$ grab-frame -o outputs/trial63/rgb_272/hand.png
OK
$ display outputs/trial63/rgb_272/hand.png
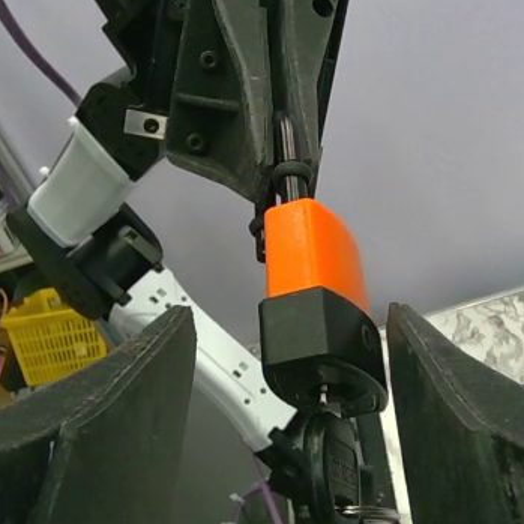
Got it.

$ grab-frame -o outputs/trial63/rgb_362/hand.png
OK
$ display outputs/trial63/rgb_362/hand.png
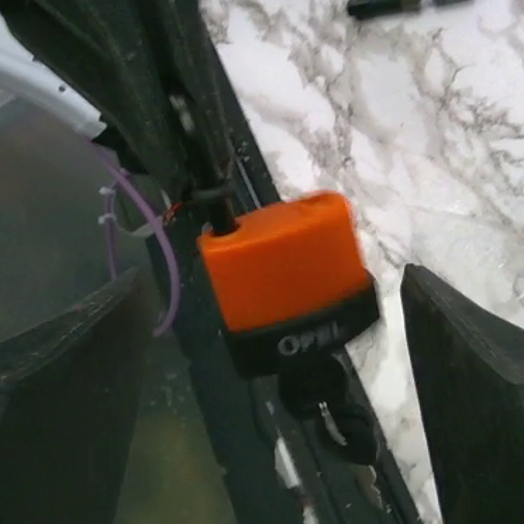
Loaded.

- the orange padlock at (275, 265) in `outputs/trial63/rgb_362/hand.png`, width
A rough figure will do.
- approx. 4 cm
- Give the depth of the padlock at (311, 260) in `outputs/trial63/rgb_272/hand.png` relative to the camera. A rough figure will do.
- approx. 13 cm
